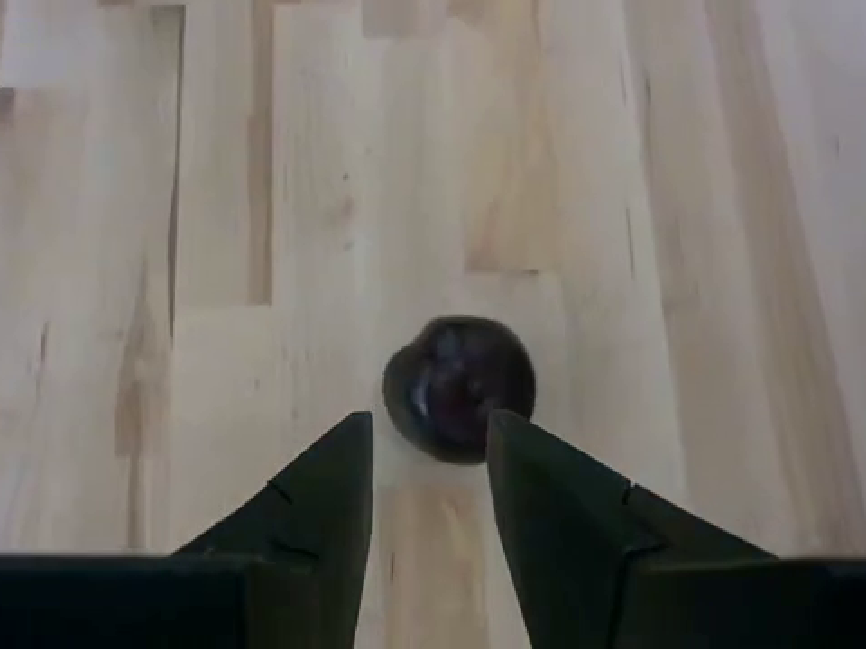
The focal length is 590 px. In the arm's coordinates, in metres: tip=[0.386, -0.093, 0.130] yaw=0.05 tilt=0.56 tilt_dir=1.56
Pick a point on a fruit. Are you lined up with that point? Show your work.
Fruit: pixel (459, 386)
Spot straight below the gripper: (397, 442)
Gap right in the image ≈ 0.020 m
Gap up in the image ≈ 0.019 m
Image right, in the arm's axes = (cos(yaw), sin(yaw)) = (cos(0.05), sin(0.05)) = (0.999, 0.050)
Image up, in the arm's axes = (-sin(yaw), cos(yaw)) = (-0.050, 0.999)
Move = gap right × image right + gap up × image up = 0.020 × (0.999, 0.050) + 0.019 × (-0.050, 0.999) = (0.019, 0.020) m
Goal = tip + move = (0.386, -0.093) + (0.019, 0.020) = (0.405, -0.073) m
Length of the move = √(0.019² + 0.020²) = 0.028 m
Lined up (within 0.02 m)? 0.028 ≥ 0.02, so no
